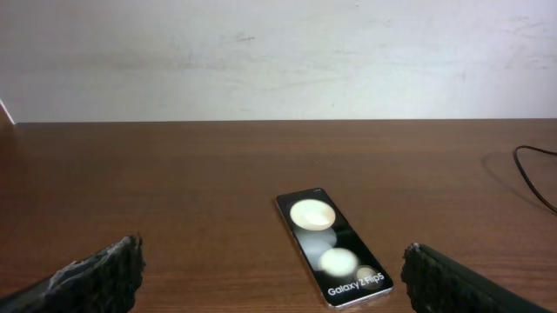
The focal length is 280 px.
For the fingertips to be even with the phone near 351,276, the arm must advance 0.127 meters.
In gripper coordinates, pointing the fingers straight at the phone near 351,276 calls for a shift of 0.072 meters right and 0.157 meters down.
